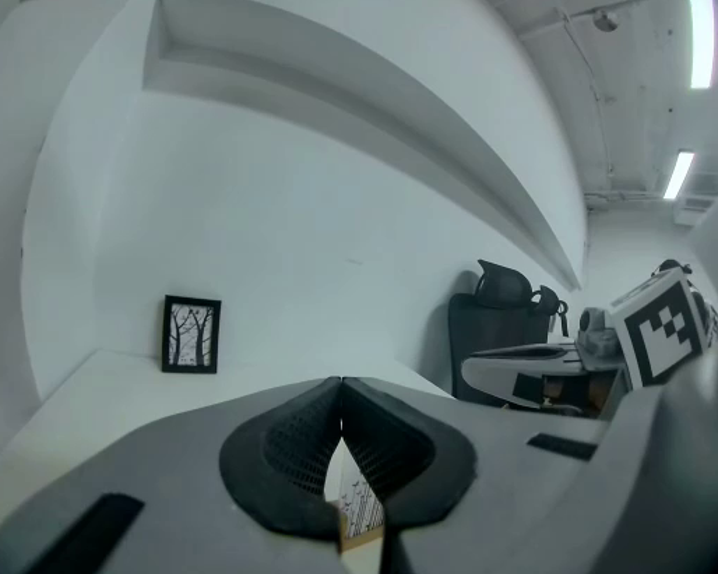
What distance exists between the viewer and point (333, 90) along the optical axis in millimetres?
418

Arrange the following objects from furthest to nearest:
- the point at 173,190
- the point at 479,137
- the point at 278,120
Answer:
the point at 479,137 → the point at 278,120 → the point at 173,190

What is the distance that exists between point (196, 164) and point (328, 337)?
19.73 inches

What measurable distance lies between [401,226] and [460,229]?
30.7 centimetres

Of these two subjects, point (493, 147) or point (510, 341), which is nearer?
point (493, 147)

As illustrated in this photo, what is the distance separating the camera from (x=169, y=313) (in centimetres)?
31.5

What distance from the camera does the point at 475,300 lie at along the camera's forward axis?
71.0cm

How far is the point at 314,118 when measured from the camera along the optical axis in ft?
1.359

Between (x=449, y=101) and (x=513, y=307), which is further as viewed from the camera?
(x=513, y=307)

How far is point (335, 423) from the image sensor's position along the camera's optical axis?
0.099m

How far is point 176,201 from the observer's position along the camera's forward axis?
0.306m

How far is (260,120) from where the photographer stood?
35.5cm

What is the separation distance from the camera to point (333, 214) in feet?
1.593

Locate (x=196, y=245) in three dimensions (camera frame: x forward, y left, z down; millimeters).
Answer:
(343, 321, -80)

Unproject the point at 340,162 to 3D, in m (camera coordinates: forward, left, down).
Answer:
(0.470, 0.043, -0.308)

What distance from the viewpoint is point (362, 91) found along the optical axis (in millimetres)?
421

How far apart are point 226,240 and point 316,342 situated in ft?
1.044

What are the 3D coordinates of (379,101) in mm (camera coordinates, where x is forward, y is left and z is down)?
(453, -65, -500)

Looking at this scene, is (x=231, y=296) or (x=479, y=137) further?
(x=479, y=137)

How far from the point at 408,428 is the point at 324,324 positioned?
470 millimetres

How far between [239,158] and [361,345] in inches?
21.95

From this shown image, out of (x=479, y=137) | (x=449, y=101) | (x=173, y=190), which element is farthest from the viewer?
(x=479, y=137)

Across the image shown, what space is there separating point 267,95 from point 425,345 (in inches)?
34.78
